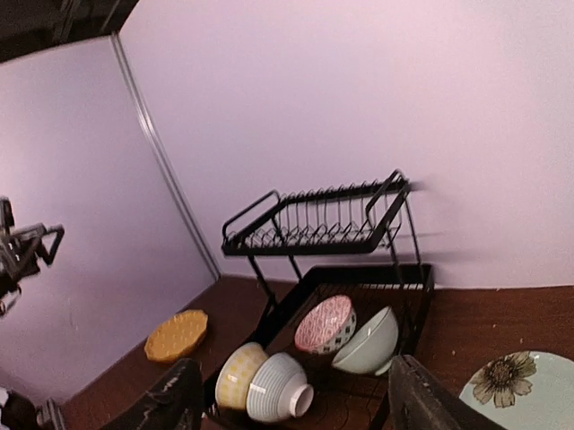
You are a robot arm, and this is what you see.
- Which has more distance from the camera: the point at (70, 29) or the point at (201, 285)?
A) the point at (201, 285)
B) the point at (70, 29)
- B) the point at (70, 29)
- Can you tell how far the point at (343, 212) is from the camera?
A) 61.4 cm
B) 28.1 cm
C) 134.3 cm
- A) 61.4 cm
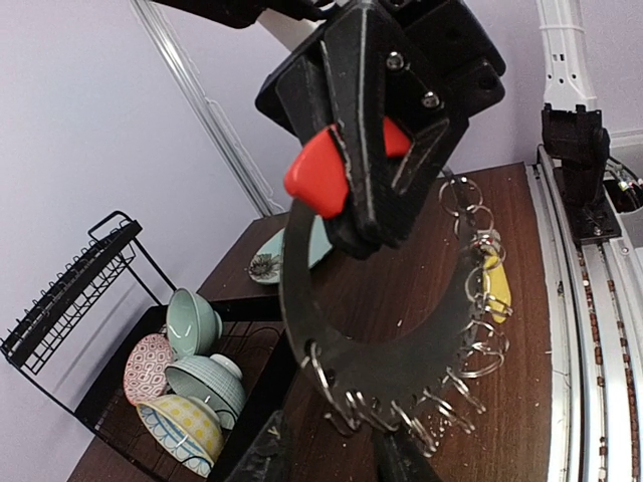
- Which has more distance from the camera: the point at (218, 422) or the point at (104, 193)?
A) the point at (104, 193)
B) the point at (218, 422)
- A) the point at (104, 193)
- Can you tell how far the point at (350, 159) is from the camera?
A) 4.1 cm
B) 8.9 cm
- B) 8.9 cm
